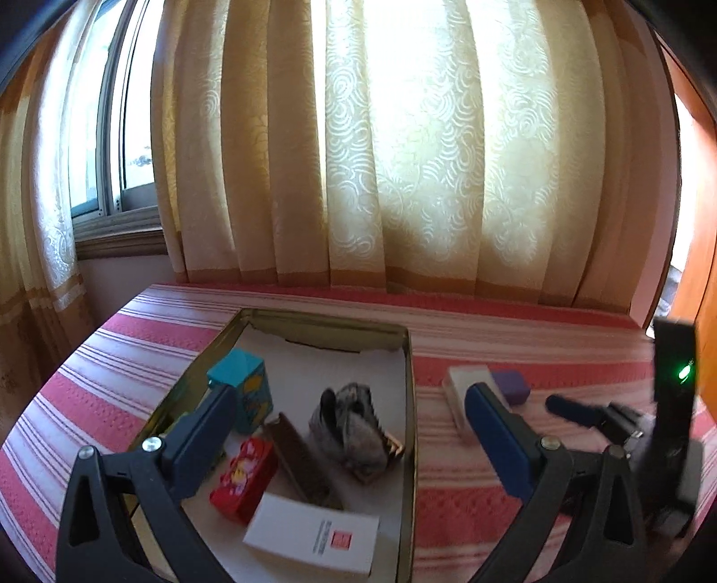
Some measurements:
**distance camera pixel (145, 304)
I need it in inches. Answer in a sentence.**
Pixel (145, 304) is at a depth of 15.6 in.

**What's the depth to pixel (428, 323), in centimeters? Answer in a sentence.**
The depth of pixel (428, 323) is 38.7 cm.

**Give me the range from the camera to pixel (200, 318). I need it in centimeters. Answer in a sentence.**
Relative to the camera, pixel (200, 318) sits at a depth of 36.9 cm.

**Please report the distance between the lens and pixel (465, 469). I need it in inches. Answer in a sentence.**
The depth of pixel (465, 469) is 7.3 in.

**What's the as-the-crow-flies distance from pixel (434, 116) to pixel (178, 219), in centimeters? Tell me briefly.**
Straight-line distance, pixel (434, 116) to pixel (178, 219): 46.5 cm.

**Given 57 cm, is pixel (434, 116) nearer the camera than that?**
yes

